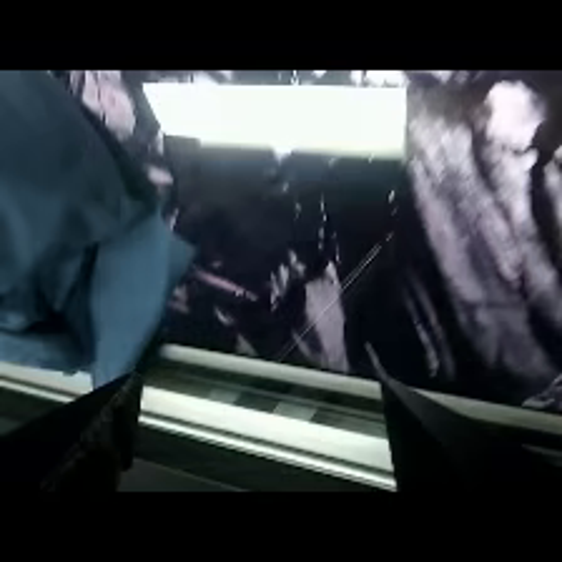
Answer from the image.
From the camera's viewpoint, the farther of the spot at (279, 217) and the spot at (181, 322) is the spot at (181, 322).
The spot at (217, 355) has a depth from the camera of 42 centimetres.
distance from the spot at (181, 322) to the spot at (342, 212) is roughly 15 centimetres
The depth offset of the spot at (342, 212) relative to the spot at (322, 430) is -7 centimetres.
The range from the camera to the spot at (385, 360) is 36 centimetres.
